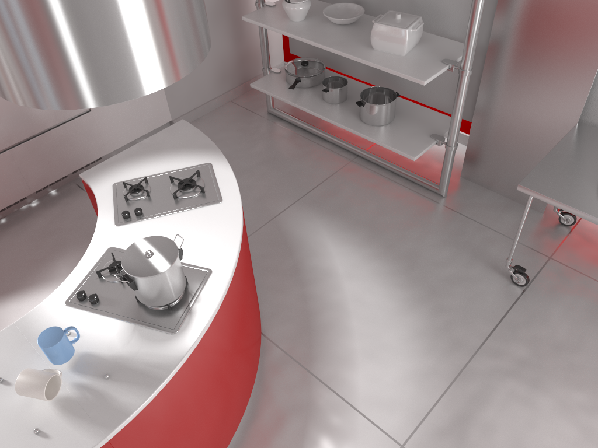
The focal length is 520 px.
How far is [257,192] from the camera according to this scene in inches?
143

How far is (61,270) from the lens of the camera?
125 inches

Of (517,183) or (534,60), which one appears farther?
(517,183)

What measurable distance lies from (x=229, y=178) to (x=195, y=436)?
1082mm

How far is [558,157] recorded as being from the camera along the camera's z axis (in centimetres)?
265

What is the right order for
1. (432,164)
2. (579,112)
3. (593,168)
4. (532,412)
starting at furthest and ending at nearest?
(432,164) → (579,112) → (593,168) → (532,412)

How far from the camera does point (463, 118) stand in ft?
11.3

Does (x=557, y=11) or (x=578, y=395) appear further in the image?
(x=557, y=11)

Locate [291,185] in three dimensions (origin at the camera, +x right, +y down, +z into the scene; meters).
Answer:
(-0.05, -0.27, 3.66)

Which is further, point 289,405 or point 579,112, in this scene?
point 579,112

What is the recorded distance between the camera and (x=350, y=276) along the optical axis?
3032mm

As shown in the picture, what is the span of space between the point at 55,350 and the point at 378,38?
93.8 inches

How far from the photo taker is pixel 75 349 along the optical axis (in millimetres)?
1714

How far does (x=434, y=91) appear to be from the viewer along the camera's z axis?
3.49 meters

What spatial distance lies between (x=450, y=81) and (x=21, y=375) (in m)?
2.92

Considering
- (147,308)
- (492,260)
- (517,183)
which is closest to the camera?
(147,308)

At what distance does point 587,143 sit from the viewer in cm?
272

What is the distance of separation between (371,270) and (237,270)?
1.25m

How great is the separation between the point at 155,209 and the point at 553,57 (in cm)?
221

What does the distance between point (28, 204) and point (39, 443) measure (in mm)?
2574

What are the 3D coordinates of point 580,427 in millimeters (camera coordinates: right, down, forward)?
(1266, 915, 2327)

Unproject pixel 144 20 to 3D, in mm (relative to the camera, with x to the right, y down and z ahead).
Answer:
(-375, -494, 1256)

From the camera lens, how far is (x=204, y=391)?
1.88 metres
